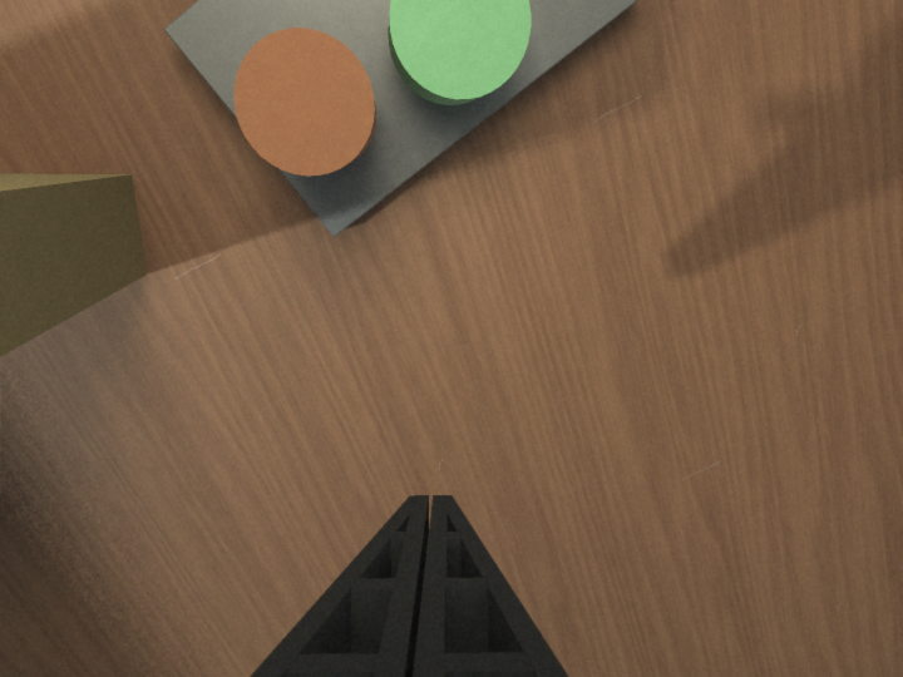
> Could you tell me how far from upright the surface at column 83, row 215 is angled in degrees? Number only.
0
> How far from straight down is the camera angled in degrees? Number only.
20
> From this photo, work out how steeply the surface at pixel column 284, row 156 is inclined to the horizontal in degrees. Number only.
0
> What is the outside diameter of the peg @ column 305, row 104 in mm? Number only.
37
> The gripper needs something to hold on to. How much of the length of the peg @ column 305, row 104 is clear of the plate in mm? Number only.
58
